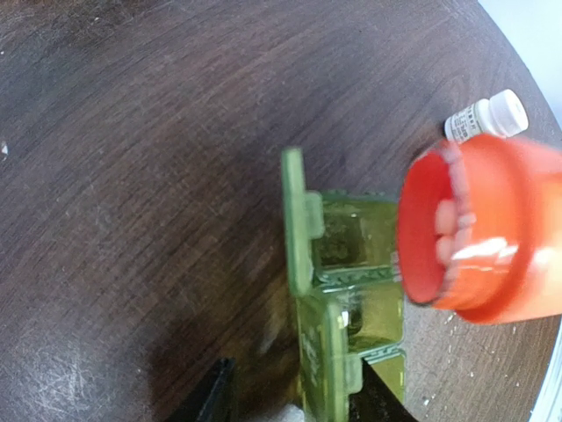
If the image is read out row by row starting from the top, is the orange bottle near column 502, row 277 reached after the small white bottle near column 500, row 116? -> yes
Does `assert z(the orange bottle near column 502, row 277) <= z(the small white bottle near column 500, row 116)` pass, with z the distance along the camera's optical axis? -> yes
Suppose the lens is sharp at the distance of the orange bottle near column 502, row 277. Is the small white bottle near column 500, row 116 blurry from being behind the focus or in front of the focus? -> behind the focus
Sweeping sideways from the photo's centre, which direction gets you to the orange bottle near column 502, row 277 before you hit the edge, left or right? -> right
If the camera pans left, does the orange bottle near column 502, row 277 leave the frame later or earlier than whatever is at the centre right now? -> earlier
